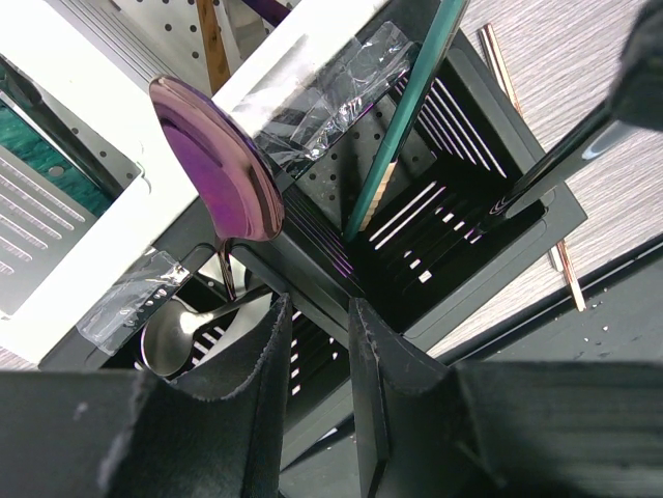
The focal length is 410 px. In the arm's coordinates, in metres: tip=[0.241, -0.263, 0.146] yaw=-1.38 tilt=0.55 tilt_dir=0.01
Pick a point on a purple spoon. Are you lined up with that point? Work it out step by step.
Purple spoon: at (220, 158)
Going straight down, the gripper lands at: (323, 300)
Error right in the picture ≈ -0.028 m
Error up in the picture ≈ 0.055 m
Picture right, in the arm's axes = (cos(yaw), sin(yaw)) = (cos(-1.38), sin(-1.38)) = (0.190, -0.982)
Picture up, in the arm's axes = (-sin(yaw), cos(yaw)) = (0.982, 0.190)
Move = error right * picture right + error up * picture up = -0.028 * (0.190, -0.982) + 0.055 * (0.982, 0.190) = (0.049, 0.038) m
New position = tip + move = (0.241, -0.263) + (0.049, 0.038) = (0.290, -0.225) m
Distance to move = sqrt(0.049^2 + 0.038^2) = 0.062 m
Lined up (within 0.02 m)? 0.062 >= 0.02, so no
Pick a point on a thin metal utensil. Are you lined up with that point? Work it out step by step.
Thin metal utensil: at (560, 258)
Going straight down, the gripper lands at: (323, 300)
Error right in the picture ≈ 0.196 m
Error up in the picture ≈ -0.040 m (as if seen from straight overhead; perspective puts the point's pixel above the landing spot)
Picture right, in the arm's axes = (cos(yaw), sin(yaw)) = (cos(-1.38), sin(-1.38)) = (0.190, -0.982)
Picture up, in the arm's axes = (-sin(yaw), cos(yaw)) = (0.982, 0.190)
Move = error right * picture right + error up * picture up = 0.196 * (0.190, -0.982) + (-0.040) * (0.982, 0.190) = (-0.002, -0.200) m
New position = tip + move = (0.241, -0.263) + (-0.002, -0.200) = (0.239, -0.463) m
Distance to move = sqrt((-0.002)^2 + (-0.200)^2) = 0.200 m
Lined up (within 0.02 m)? 0.200 >= 0.02, so no
